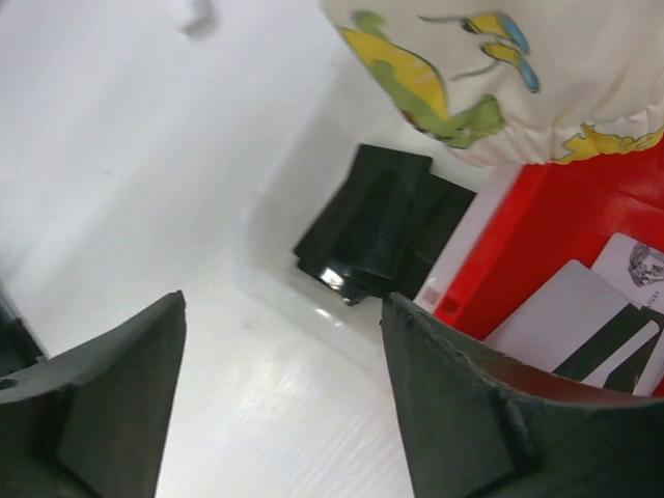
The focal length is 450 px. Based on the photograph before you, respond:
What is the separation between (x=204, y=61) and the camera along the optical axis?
1.245ft

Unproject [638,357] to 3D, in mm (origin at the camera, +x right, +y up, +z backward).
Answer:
(160, -57, -251)

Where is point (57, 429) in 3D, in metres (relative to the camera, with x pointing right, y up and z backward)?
(-0.041, -0.027, -0.063)

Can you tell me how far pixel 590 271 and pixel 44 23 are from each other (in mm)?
553

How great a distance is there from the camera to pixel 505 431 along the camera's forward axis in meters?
0.069

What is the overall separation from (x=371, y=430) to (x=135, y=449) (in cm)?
20.9

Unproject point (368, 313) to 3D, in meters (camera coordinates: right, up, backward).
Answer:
(0.023, -0.042, -0.292)

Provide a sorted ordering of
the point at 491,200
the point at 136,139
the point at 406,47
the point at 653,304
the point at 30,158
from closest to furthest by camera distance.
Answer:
the point at 406,47 → the point at 491,200 → the point at 653,304 → the point at 136,139 → the point at 30,158

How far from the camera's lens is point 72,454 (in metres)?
0.068

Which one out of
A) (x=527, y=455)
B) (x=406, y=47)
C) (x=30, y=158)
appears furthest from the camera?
(x=30, y=158)

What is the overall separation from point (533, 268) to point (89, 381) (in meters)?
0.235

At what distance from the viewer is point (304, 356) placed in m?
0.303

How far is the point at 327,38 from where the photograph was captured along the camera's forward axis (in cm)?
35.1

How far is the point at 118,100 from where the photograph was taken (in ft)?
1.304

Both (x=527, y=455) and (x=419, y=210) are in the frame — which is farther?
(x=419, y=210)

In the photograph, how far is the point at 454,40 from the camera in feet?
0.455

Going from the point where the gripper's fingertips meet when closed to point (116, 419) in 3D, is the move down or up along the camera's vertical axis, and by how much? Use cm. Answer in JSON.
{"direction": "down", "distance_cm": 1.7}

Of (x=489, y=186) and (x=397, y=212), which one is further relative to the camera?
(x=397, y=212)

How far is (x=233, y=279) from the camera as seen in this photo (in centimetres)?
32.8

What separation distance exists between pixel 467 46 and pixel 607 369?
199 mm

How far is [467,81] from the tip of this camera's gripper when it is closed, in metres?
0.094

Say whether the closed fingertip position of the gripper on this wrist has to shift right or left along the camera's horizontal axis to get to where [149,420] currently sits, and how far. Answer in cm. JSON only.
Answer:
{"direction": "left", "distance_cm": 2.8}

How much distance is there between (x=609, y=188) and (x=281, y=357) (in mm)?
223

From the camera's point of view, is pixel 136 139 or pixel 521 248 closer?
pixel 521 248

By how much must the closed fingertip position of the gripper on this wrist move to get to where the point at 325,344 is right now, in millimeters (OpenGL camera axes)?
(12, -47, -153)

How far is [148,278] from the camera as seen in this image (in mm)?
347

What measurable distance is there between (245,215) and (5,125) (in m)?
0.309
